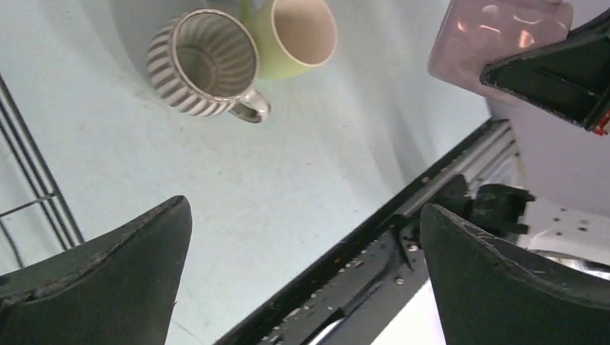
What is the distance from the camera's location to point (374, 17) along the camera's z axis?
60.3 centimetres

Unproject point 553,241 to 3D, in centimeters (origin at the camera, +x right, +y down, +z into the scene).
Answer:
(31.5, 8.7, 49.9)

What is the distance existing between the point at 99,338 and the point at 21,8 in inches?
14.75

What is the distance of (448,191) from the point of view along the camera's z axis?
25.59 inches

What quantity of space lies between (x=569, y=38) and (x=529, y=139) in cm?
58.6

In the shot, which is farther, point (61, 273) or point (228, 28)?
point (228, 28)

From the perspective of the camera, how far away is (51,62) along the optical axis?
0.355 meters

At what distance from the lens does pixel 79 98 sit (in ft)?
1.204

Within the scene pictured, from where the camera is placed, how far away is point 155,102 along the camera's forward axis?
0.408 meters

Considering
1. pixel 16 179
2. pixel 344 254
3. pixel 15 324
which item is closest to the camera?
pixel 15 324

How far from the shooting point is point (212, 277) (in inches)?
17.07

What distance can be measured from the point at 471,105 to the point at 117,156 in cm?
62.2

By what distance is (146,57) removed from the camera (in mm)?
376

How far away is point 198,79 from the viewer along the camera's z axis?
1.413ft

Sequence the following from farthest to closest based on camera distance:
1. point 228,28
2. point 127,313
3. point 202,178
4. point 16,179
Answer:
point 202,178 → point 228,28 → point 16,179 → point 127,313

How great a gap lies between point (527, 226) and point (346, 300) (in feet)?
0.836

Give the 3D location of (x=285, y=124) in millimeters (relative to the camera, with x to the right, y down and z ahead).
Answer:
(-25, -60, 498)

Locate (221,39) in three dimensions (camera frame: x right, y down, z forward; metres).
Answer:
(-0.085, -0.135, 0.402)

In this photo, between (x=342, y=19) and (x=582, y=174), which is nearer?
(x=342, y=19)

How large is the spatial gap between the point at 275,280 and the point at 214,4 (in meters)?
0.330

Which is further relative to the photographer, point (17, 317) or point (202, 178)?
point (202, 178)

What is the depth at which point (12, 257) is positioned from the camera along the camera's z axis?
33.2cm

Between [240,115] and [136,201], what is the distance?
13.7cm
